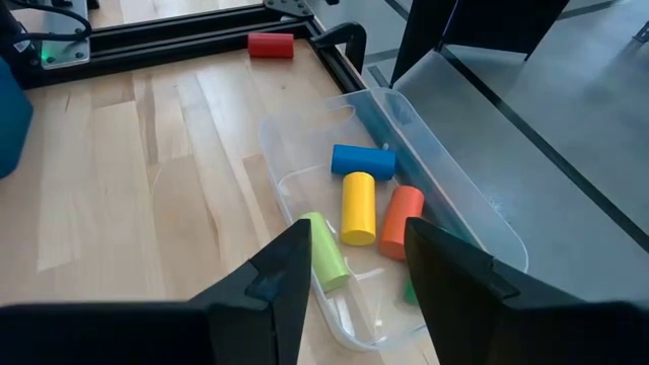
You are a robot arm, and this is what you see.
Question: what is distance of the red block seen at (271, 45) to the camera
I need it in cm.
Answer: around 43.9 cm

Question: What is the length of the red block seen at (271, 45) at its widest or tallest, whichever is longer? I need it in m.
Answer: around 0.061 m

